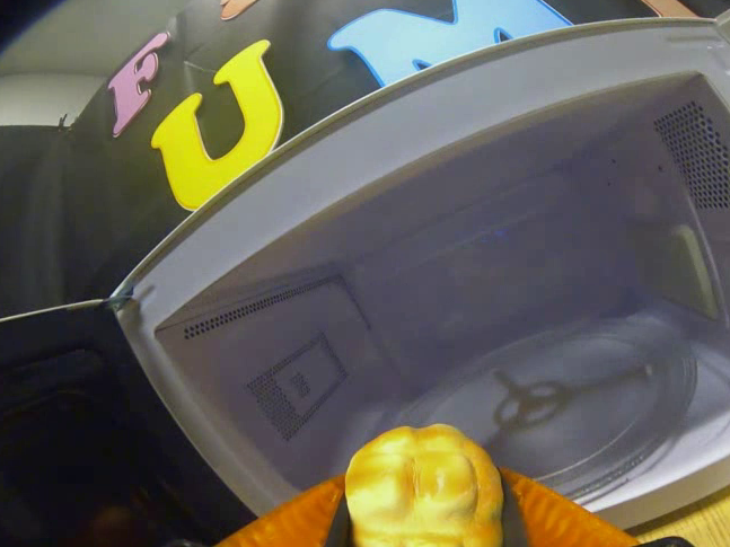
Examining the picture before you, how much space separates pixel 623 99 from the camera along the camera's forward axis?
0.092 metres

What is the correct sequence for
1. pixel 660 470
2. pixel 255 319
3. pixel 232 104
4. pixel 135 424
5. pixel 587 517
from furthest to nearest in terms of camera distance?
1. pixel 135 424
2. pixel 232 104
3. pixel 255 319
4. pixel 660 470
5. pixel 587 517

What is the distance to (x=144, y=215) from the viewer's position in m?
0.635

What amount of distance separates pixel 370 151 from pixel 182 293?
0.324 feet

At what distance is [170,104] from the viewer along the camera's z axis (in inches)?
24.30

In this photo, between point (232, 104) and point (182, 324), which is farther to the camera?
point (232, 104)

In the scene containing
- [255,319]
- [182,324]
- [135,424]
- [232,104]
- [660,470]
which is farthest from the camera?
[135,424]

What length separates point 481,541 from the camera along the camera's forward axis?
0.255ft

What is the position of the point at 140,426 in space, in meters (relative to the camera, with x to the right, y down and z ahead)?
(-0.551, 0.373, 0.681)

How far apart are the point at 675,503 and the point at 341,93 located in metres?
0.596

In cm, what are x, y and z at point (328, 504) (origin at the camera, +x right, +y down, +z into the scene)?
(-1.6, 8.8, 10.2)

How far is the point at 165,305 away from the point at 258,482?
0.107 m

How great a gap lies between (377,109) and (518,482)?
157mm

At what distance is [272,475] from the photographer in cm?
16.1

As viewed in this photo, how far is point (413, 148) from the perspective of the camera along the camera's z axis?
0.107 m

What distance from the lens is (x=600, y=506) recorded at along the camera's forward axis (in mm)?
104

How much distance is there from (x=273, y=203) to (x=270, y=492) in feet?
0.504

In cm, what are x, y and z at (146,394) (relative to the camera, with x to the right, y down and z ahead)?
(-49.2, 27.0, 66.4)

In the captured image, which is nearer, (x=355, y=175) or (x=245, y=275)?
(x=355, y=175)

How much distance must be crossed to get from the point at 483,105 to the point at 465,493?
0.451 ft

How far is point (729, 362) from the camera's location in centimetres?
12.4

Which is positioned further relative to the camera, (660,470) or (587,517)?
(660,470)

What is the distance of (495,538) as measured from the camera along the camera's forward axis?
0.079m
